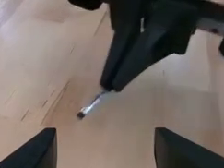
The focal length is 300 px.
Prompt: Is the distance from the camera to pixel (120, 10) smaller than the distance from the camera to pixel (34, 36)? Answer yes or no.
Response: yes

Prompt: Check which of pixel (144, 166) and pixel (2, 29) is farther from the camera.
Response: pixel (2, 29)

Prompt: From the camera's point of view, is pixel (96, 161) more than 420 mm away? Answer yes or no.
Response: no

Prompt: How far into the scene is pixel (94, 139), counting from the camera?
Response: 233 mm

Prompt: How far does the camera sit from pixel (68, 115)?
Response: 250 mm

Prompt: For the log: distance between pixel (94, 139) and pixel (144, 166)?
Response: 43 mm

